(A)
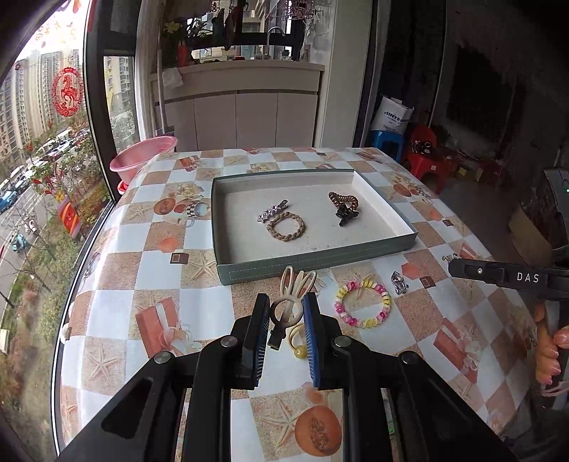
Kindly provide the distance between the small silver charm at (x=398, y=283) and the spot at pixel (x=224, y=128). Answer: 59.5 in.
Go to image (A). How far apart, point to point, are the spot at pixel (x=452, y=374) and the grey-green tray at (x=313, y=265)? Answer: 9.1 in.
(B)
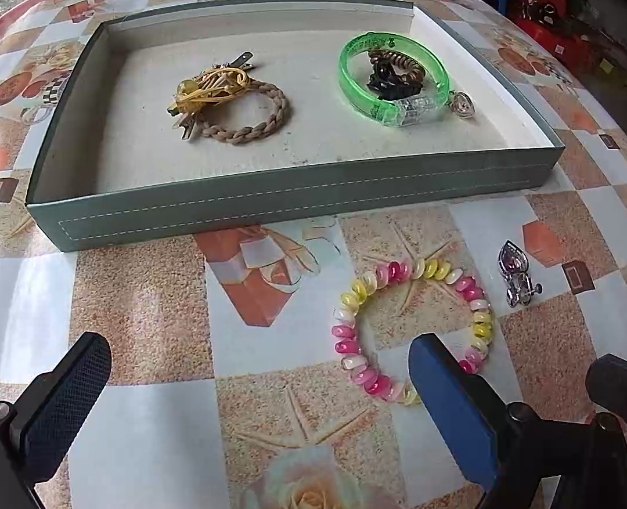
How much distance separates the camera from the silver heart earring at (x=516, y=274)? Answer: 6.3 in.
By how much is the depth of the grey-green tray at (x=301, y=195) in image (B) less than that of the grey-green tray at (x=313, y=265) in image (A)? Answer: 4.5 in.
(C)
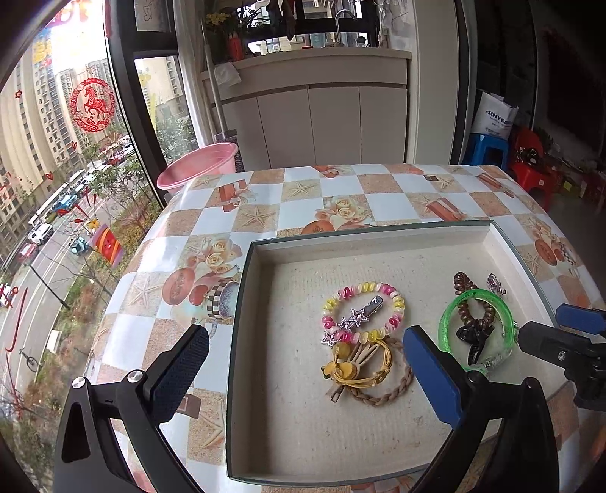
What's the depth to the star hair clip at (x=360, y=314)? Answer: 7.4 in.
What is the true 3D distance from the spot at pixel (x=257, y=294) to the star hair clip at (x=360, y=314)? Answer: 3.9 in.
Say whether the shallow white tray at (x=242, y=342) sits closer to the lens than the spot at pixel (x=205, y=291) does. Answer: Yes.
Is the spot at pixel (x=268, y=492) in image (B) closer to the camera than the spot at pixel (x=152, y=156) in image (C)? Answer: Yes.
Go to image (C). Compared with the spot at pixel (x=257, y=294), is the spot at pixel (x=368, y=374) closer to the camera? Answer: Yes.
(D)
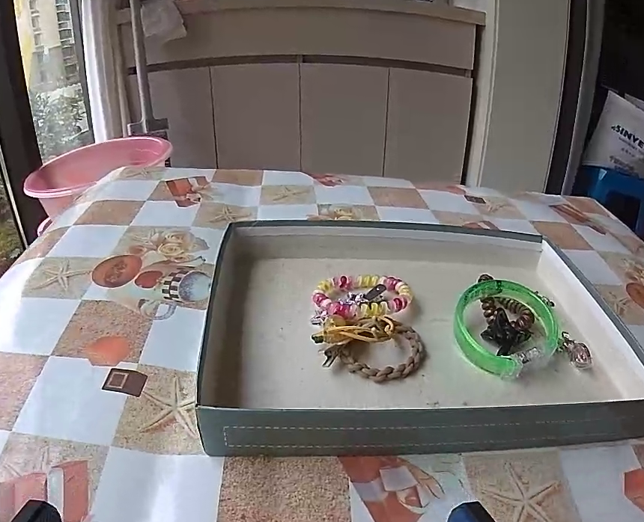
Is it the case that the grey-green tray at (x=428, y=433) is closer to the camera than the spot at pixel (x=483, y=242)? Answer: Yes.
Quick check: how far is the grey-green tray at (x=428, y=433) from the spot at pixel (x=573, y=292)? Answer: 8.8 in.
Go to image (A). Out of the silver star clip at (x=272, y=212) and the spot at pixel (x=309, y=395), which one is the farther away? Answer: The silver star clip at (x=272, y=212).
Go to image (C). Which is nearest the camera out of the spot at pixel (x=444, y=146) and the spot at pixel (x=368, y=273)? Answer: The spot at pixel (x=368, y=273).
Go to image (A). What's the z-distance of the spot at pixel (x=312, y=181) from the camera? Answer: 16.8 in.
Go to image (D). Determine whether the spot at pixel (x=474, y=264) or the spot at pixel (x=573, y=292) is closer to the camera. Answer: The spot at pixel (x=573, y=292).
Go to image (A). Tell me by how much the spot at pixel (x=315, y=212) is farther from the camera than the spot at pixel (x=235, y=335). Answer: 10.7 in.
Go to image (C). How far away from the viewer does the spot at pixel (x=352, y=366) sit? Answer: 5.9 in.
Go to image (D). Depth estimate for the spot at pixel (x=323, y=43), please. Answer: 54.9 in.
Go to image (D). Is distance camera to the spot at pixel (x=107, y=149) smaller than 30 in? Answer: No.
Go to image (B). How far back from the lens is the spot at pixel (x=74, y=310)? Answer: 5.1 in.
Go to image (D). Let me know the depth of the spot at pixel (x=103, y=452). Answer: 8.1 in.
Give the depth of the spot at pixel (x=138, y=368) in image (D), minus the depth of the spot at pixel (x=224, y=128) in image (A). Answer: -43.0 in.
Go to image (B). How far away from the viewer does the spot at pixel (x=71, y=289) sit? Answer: 5.3 in.
